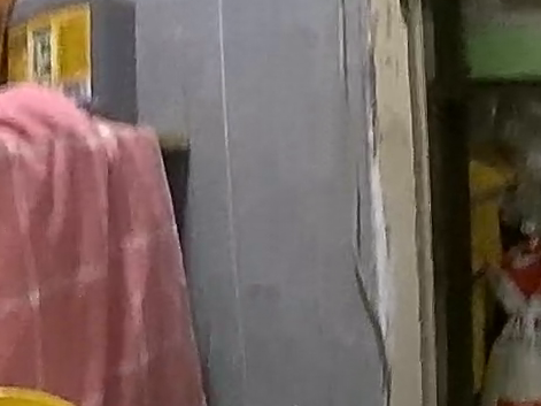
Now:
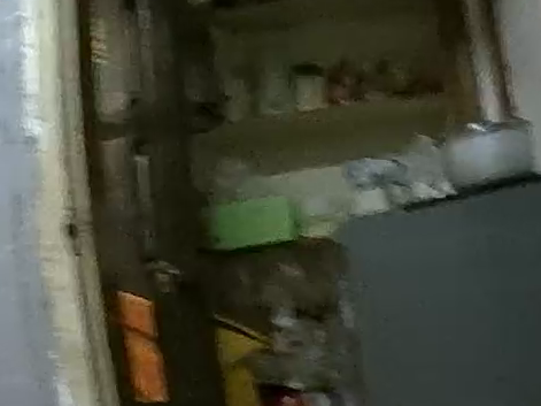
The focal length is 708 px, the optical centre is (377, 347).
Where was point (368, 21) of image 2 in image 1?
out of view
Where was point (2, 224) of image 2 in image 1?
out of view
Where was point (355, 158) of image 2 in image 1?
out of view
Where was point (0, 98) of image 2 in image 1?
out of view
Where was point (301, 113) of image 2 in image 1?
out of view
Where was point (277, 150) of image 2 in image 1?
out of view
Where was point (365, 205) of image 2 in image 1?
out of view
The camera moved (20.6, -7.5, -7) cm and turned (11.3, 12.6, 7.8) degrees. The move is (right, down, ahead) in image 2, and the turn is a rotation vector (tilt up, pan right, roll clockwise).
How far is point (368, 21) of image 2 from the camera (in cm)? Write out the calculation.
Match in image 1: out of view, so can't triangulate
Depth by eye ≈ 202.8 cm
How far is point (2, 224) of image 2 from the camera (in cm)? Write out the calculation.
Match in image 1: out of view, so can't triangulate
Depth by eye ≈ 77.2 cm
